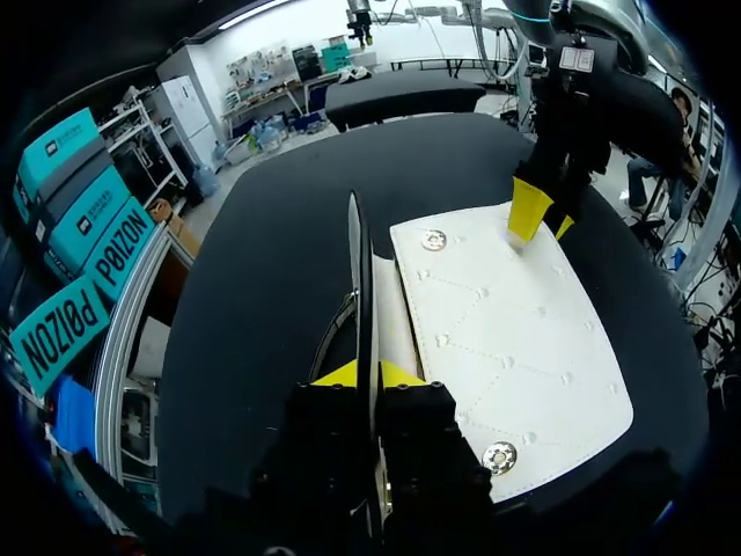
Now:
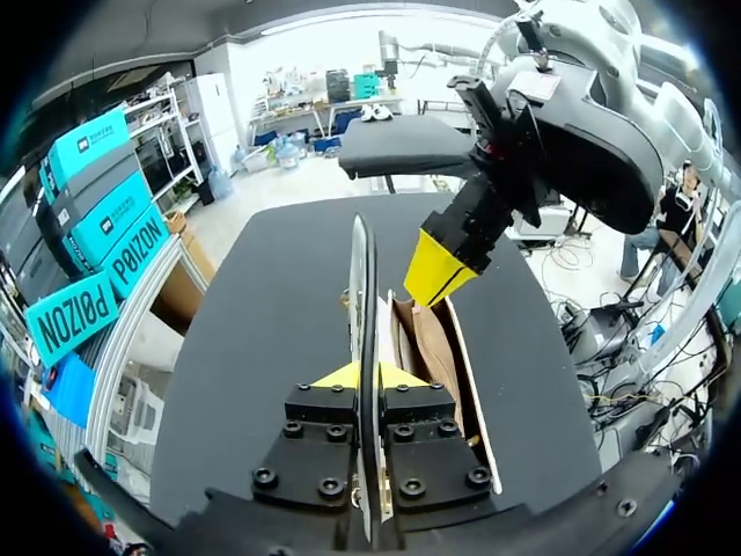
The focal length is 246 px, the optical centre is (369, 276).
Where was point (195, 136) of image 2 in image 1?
[171, 140]
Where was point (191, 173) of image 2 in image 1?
[174, 177]
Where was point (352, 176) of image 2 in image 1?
[342, 129]
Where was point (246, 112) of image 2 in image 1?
[218, 108]
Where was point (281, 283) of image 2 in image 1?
[284, 219]
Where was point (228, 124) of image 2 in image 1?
[203, 122]
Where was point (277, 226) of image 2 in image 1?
[269, 174]
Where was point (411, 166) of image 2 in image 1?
[399, 108]
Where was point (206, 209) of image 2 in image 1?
[196, 209]
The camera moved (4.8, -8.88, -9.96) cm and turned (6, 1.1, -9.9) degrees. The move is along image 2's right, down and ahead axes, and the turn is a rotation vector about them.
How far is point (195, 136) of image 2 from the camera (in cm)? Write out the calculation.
In image 1: (171, 140)
Lens distortion: too large to triangulate
Depth by eye ≈ 260.0 cm
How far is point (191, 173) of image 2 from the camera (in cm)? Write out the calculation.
In image 1: (174, 177)
Lens distortion: too large to triangulate
Depth by eye ≈ 269.7 cm
